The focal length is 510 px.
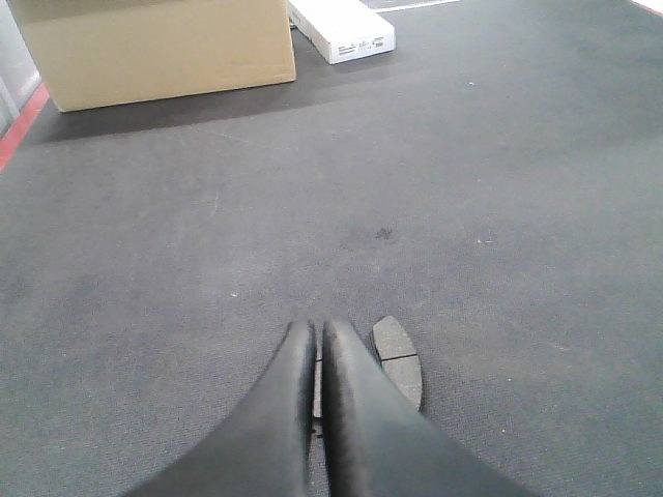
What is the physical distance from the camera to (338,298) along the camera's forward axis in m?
0.52

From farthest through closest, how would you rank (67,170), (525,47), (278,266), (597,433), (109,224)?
(525,47)
(67,170)
(109,224)
(278,266)
(597,433)

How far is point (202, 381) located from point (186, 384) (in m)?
0.01

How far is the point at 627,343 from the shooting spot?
441 mm

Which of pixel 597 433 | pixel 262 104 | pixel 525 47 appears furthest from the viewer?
pixel 525 47

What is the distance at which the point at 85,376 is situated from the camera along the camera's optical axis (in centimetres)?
47.9

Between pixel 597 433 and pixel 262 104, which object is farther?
pixel 262 104

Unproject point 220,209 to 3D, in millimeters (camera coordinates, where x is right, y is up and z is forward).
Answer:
(-130, 21, 668)

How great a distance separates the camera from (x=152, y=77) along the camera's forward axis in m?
0.93

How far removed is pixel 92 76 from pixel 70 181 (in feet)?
0.82

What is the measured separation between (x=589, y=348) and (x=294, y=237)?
0.32 m

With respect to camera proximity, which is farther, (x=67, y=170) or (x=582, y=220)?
(x=67, y=170)

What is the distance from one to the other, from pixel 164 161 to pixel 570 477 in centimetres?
65.3

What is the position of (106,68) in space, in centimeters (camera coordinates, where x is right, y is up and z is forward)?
(-37.6, 27.7, 90.7)

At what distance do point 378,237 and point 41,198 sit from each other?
1.611ft

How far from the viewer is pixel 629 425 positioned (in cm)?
38.6

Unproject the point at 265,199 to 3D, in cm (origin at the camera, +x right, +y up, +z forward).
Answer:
(-7.1, 3.5, 67.6)

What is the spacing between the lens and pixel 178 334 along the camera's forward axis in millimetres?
507

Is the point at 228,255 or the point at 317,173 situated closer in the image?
the point at 228,255

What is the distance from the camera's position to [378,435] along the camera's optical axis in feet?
0.24

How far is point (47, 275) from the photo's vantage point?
0.60 metres

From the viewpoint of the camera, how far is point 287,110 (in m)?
0.88
